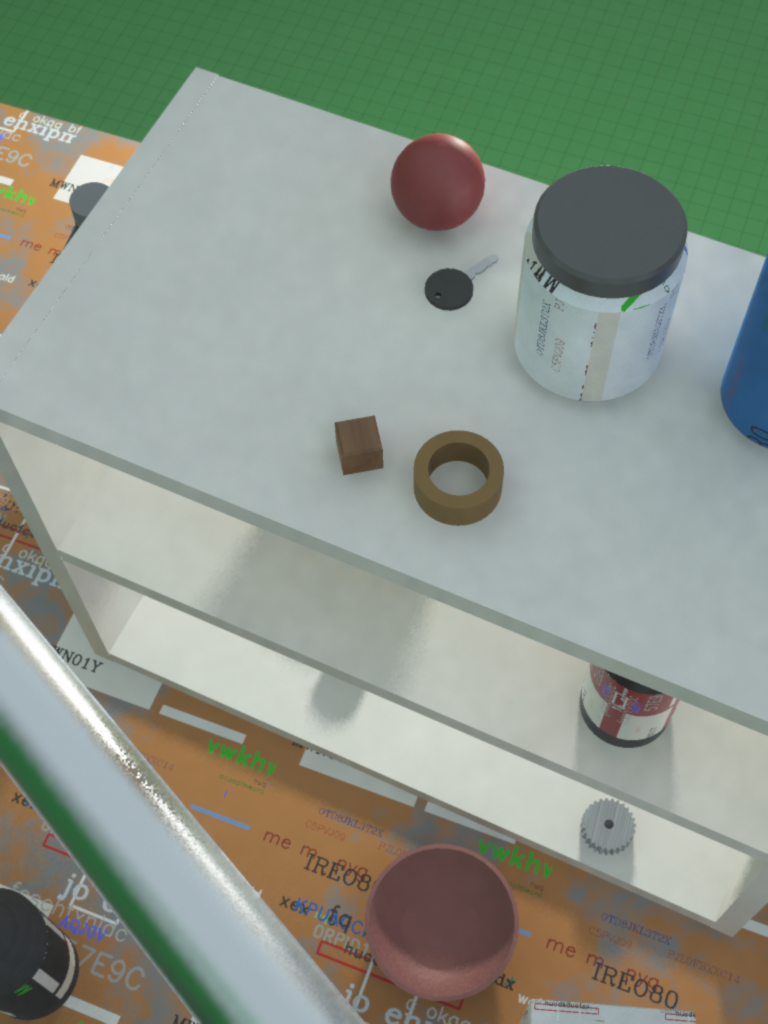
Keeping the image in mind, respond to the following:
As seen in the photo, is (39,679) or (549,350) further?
(549,350)

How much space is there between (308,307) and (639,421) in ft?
0.65

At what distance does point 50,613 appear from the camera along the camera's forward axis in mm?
1100

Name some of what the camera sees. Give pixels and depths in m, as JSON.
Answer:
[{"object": "gear", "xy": [611, 818], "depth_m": 0.983}, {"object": "bowl", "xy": [441, 922], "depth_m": 0.974}]

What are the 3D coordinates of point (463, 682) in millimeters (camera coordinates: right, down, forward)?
(50, 108, 859)

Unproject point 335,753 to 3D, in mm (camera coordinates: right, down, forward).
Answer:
(-36, 182, 1023)

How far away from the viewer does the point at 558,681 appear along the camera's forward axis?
859 millimetres

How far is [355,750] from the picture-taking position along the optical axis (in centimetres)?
102.4

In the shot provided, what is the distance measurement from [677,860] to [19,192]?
86.3cm

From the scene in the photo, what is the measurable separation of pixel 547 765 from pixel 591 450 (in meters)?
0.22

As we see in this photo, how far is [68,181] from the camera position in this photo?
4.337 feet

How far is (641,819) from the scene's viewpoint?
1.00 metres

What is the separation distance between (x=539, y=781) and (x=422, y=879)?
11.3 centimetres

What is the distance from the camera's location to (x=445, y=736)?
3.374 ft

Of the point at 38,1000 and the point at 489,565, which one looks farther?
the point at 38,1000

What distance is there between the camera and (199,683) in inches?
41.42

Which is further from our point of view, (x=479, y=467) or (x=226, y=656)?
(x=226, y=656)

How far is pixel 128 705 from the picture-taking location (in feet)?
3.48
